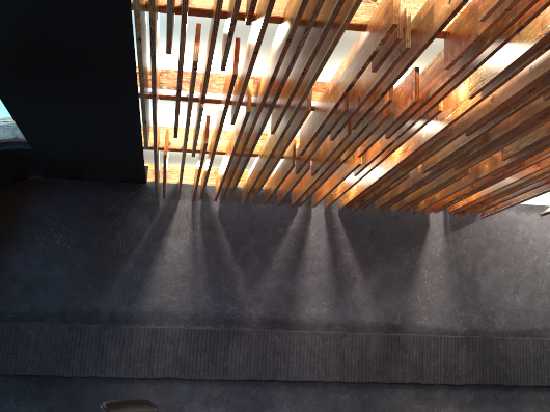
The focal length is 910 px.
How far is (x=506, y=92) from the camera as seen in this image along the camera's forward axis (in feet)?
16.2

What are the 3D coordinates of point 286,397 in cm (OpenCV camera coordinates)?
(13, 176, 902)

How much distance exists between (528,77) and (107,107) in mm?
2816

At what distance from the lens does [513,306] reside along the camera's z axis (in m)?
9.41

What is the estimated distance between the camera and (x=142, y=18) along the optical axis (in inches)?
166

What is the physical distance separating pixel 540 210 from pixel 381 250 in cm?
179

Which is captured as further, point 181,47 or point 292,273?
point 292,273

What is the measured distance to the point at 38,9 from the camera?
4292 millimetres

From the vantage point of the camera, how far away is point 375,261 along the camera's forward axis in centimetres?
931

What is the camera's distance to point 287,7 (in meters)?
4.19

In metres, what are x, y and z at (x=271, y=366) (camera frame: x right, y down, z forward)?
(-0.02, 1.48, 9.03)

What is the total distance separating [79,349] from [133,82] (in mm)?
4054

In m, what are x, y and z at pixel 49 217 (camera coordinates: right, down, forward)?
(-2.13, 0.08, 9.00)

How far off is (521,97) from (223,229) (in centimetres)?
471

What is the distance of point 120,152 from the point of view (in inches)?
295

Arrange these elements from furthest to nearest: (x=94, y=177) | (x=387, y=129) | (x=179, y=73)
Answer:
(x=94, y=177)
(x=387, y=129)
(x=179, y=73)

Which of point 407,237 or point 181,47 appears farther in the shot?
point 407,237

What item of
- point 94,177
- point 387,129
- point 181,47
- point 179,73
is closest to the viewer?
point 181,47

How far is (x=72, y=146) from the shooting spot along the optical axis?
737cm

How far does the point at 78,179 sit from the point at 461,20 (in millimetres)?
5551

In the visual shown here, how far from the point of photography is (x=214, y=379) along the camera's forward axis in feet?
29.4

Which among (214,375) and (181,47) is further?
(214,375)

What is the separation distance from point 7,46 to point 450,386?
595cm
